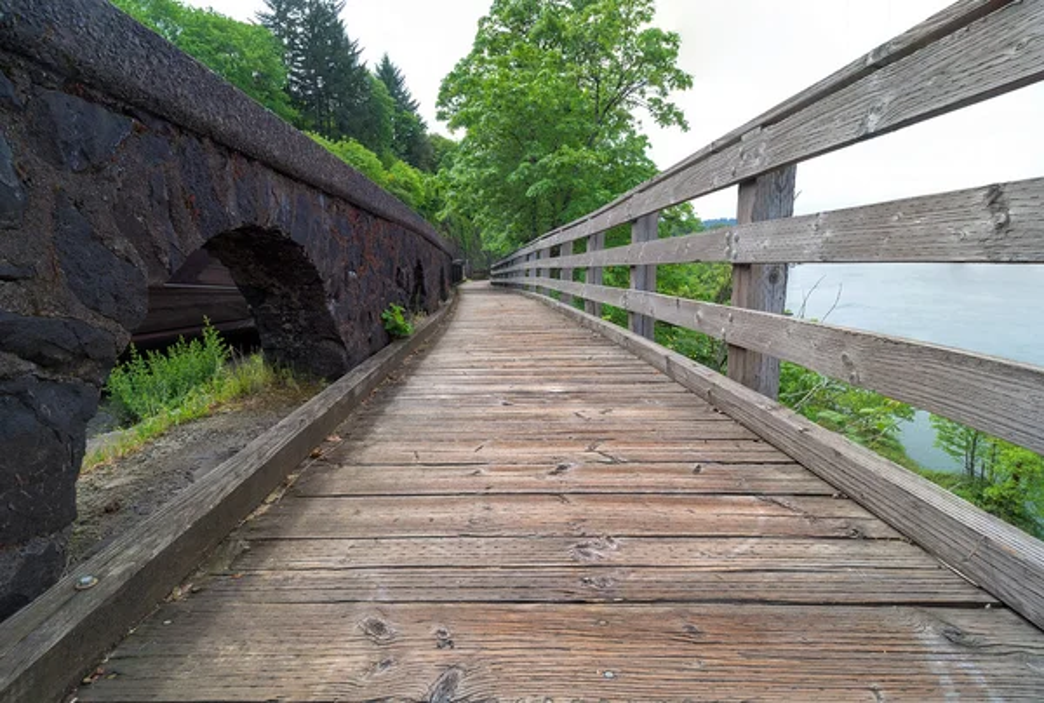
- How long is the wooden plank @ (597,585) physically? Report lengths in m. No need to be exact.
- 1.7 metres.
